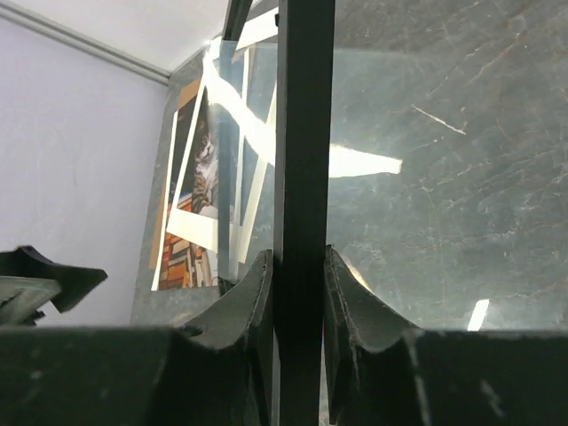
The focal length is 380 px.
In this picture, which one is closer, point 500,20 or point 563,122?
point 563,122

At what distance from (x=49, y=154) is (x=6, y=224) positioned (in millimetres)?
168

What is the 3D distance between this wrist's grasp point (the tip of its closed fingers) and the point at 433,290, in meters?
0.211

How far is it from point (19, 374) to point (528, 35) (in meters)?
0.373

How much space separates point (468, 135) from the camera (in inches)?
12.51

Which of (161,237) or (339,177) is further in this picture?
(161,237)

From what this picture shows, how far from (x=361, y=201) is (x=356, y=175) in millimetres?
32

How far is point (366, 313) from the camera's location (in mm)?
82

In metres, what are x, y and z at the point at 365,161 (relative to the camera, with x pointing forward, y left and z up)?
(0.404, -0.087, 0.055)

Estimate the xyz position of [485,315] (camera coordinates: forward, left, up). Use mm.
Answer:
(279, -152, -77)

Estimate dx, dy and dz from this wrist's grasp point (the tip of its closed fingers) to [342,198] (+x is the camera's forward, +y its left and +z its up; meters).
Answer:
(0.271, -0.058, 0.033)

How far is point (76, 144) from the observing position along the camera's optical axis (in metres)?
0.894

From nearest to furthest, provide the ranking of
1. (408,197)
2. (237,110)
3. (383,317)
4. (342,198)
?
1. (383,317)
2. (408,197)
3. (342,198)
4. (237,110)

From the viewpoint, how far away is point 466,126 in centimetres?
32.0

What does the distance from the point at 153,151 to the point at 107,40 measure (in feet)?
0.882

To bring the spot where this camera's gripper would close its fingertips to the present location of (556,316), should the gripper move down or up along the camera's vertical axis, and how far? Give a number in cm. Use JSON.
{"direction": "down", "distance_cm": 5.2}

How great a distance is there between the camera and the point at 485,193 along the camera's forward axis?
297mm

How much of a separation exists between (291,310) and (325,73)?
0.253ft

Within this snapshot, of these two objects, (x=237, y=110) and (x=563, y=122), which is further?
(x=237, y=110)

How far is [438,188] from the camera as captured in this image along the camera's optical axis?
1.084ft

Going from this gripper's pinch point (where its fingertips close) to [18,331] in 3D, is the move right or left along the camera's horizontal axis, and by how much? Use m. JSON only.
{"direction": "left", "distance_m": 0.030}

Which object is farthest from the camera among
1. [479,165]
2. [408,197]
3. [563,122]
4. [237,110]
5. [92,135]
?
[92,135]

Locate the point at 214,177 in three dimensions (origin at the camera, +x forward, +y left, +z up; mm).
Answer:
(666, 118, 60)

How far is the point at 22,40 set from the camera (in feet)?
2.765

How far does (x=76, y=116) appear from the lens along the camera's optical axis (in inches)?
35.34

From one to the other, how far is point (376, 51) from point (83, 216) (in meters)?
0.754

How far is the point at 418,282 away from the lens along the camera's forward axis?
1.078 feet
